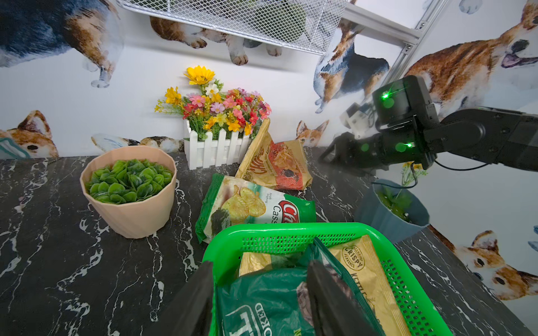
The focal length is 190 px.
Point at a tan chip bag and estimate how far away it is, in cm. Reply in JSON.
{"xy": [273, 163], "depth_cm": 60.2}
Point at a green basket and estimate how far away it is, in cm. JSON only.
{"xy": [262, 238], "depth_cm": 33.7}
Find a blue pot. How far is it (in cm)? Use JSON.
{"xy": [372, 214], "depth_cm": 45.3}
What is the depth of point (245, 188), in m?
0.483
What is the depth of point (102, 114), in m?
0.455
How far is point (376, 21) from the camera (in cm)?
51.8
